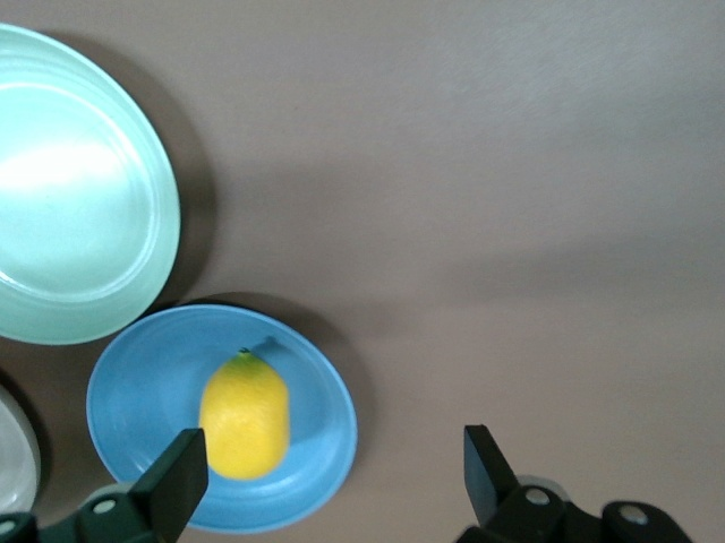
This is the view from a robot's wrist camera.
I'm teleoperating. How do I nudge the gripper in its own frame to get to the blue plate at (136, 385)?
left 0.159 m, down 0.042 m, forward 0.159 m
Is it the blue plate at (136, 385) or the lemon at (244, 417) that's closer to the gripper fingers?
lemon
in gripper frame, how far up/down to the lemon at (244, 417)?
down 0.047 m
